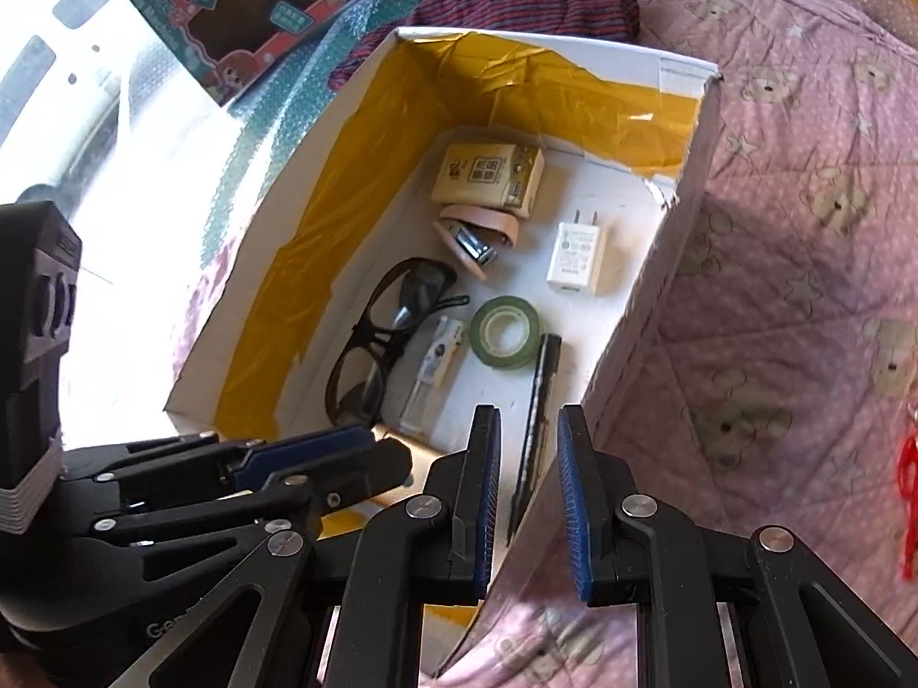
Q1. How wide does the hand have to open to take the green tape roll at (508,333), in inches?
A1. 1.9 inches

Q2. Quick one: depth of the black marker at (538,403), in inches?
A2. 10.8 inches

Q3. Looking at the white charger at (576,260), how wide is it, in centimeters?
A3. 3.2 centimeters

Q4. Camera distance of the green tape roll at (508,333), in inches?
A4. 12.0 inches

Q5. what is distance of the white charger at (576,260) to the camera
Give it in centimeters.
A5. 28.9 centimeters

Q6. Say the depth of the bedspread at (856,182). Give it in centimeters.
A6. 27.5 centimeters

